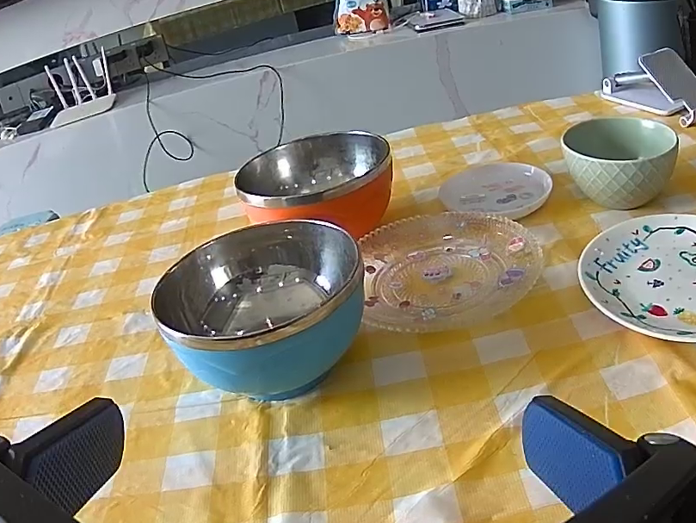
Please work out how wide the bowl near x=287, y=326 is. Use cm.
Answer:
11.9 centimetres.
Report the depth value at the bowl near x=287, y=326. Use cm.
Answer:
32.5 centimetres.
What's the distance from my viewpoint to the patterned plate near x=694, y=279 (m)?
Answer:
0.369 metres.
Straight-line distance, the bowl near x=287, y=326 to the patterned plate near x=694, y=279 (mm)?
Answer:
265 millimetres.
